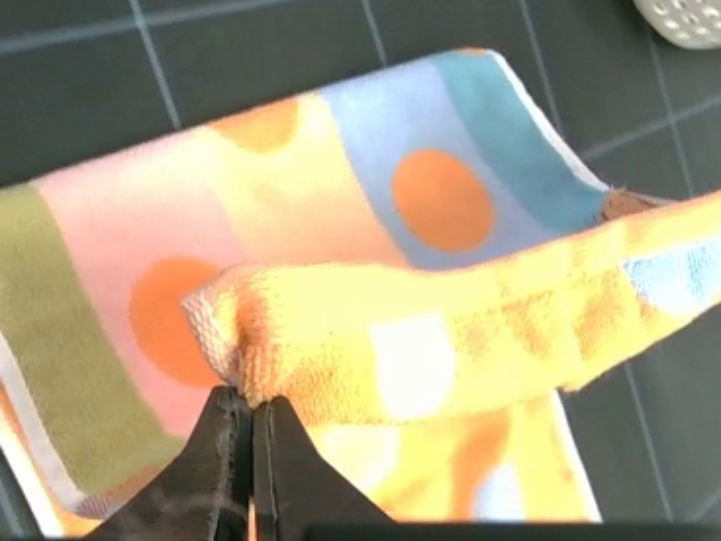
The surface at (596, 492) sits 0.405 m from the camera.
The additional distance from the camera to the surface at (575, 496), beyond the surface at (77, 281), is 0.162 m.
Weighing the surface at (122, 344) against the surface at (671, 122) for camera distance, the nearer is the surface at (122, 344).
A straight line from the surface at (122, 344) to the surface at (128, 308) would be 0.012 m long.
